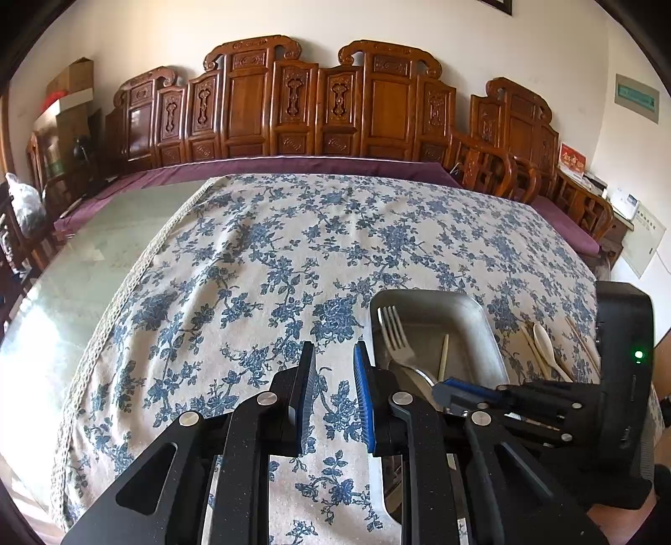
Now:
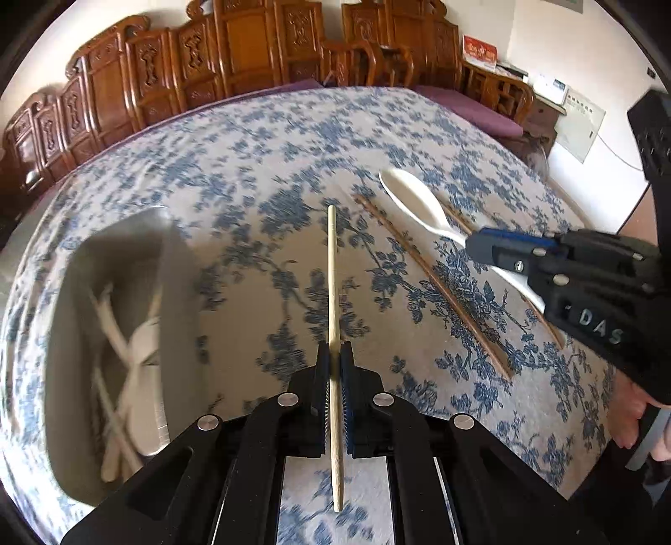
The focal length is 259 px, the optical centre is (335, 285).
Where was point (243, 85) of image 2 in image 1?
[378, 150]
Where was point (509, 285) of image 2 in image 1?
hidden
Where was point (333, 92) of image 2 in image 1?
[483, 200]
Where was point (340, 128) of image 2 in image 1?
[508, 248]
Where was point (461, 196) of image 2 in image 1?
[580, 323]
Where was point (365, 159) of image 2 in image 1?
[532, 284]
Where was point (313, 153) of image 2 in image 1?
[503, 269]
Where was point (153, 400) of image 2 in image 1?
hidden
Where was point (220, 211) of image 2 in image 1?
hidden
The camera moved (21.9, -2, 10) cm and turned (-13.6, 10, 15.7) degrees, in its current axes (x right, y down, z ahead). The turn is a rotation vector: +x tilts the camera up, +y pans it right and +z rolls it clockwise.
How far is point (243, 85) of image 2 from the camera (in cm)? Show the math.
Match in image 1: (378, 150)
Lens distortion: too large to triangulate
Depth ≈ 84.7 cm
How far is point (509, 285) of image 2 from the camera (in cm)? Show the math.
Match in image 1: hidden, so can't triangulate
Depth ≈ 19.0 cm
